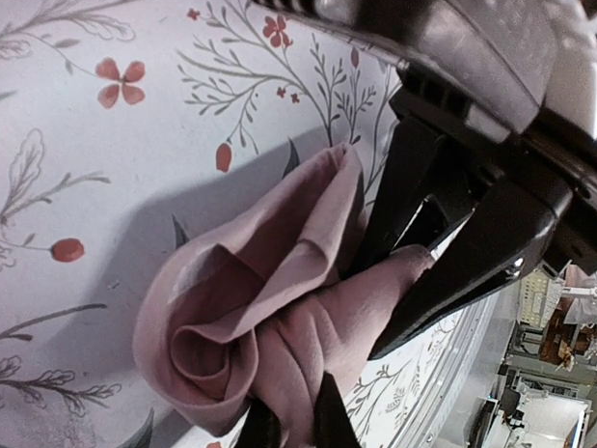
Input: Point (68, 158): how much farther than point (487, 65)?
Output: 28 millimeters
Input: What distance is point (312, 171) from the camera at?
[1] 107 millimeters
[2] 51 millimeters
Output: 1
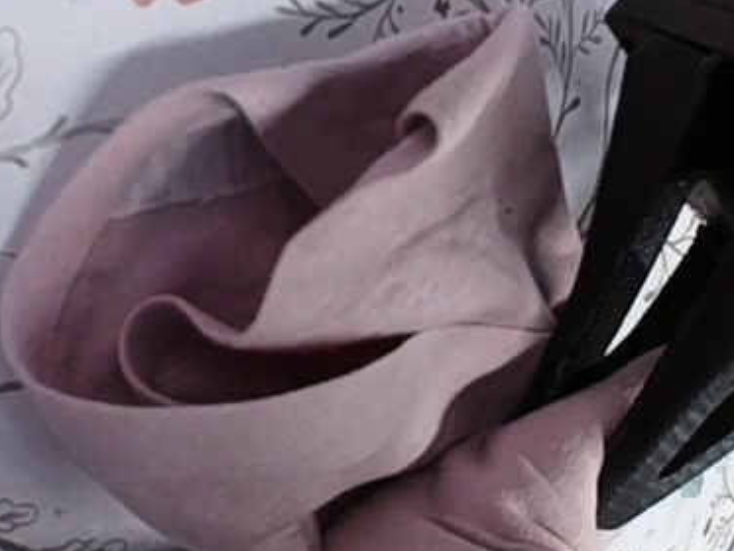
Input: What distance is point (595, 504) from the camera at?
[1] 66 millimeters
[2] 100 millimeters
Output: 2
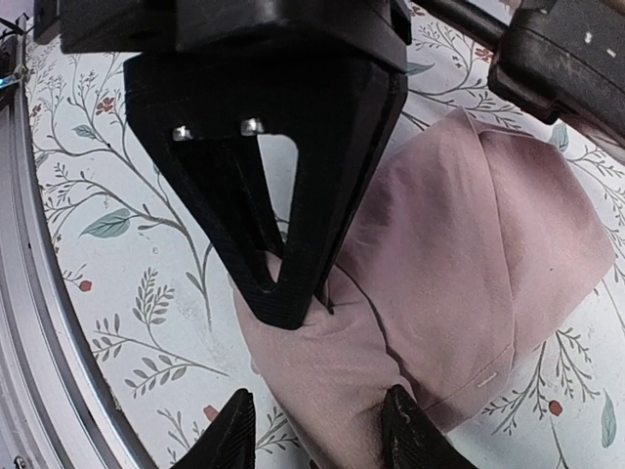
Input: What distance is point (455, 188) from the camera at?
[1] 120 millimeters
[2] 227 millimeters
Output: 1
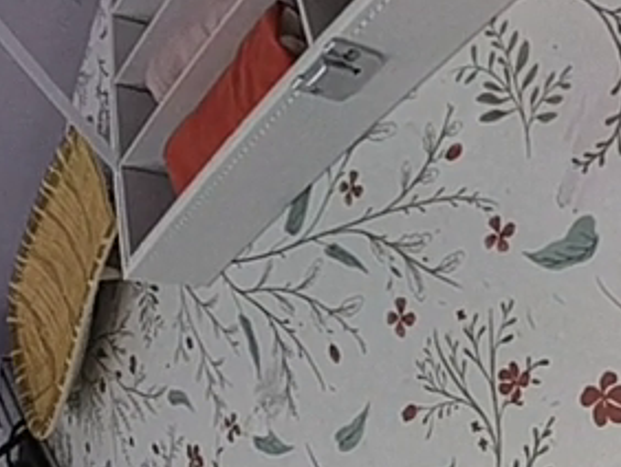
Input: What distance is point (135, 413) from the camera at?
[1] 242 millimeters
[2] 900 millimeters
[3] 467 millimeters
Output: 3
